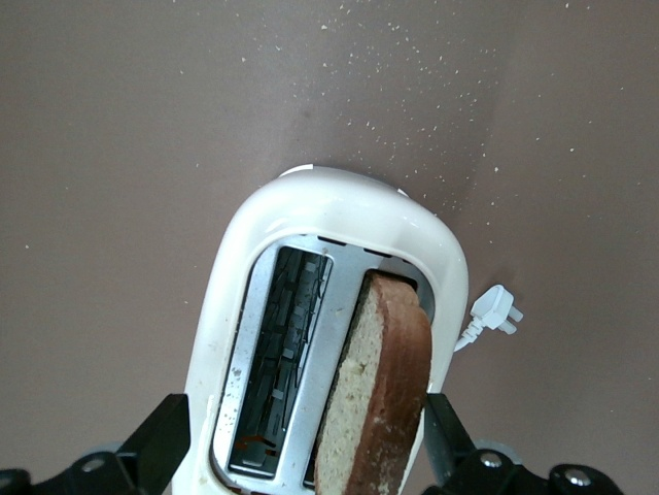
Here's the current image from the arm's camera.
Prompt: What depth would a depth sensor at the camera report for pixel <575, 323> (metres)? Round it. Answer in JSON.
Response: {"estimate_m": 0.36}

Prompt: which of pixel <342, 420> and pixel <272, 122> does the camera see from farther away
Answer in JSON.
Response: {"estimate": "pixel <272, 122>"}

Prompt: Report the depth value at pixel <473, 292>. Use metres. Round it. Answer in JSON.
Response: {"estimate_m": 0.36}

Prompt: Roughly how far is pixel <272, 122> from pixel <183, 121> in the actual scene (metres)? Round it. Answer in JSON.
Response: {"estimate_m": 0.07}

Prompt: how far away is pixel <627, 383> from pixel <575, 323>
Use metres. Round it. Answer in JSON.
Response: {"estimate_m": 0.09}

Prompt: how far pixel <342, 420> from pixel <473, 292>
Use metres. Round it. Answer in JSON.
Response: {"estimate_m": 0.22}

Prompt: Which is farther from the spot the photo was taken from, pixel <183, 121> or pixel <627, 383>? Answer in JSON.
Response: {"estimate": "pixel <627, 383>"}

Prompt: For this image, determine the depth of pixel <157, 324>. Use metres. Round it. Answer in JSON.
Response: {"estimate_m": 0.36}

